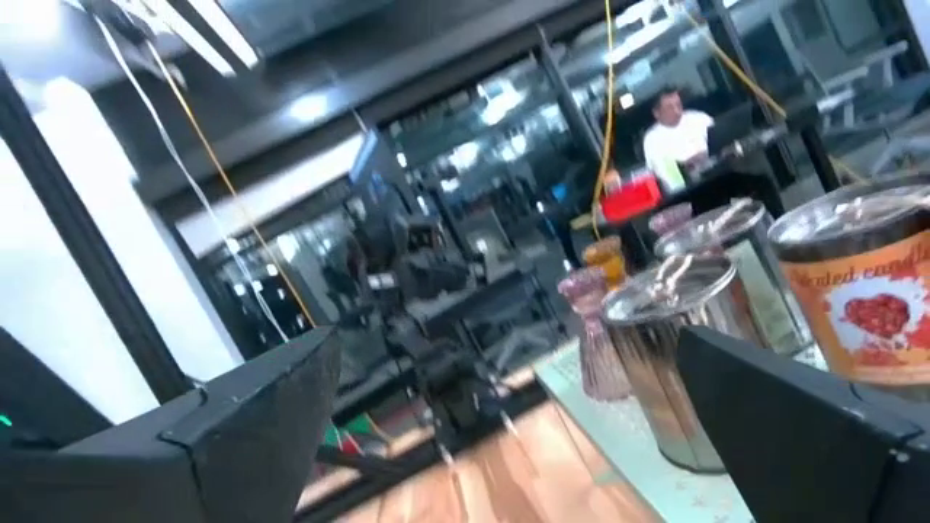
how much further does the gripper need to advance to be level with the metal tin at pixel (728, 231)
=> Roughly 7.8in.
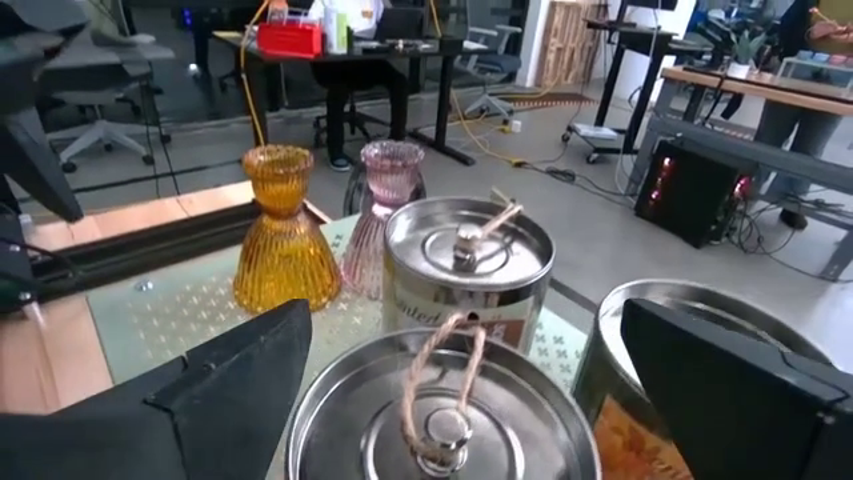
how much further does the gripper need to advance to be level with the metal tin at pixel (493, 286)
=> Roughly 2.0in.
